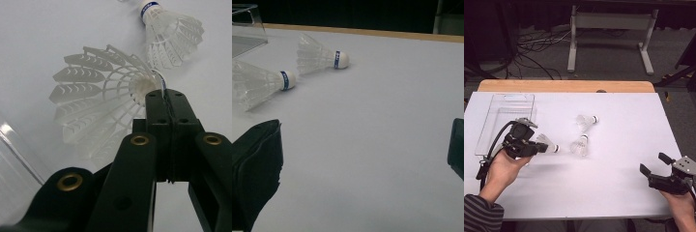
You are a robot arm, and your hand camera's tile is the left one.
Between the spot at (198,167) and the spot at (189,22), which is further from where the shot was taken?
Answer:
The spot at (189,22)
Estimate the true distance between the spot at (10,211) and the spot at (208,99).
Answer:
0.22 m
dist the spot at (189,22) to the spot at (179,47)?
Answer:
0.03 m
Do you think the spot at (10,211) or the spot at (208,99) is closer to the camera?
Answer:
The spot at (10,211)
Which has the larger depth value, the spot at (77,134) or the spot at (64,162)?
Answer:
The spot at (64,162)
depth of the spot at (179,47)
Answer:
0.23 m
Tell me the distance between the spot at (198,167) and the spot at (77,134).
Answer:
0.11 m
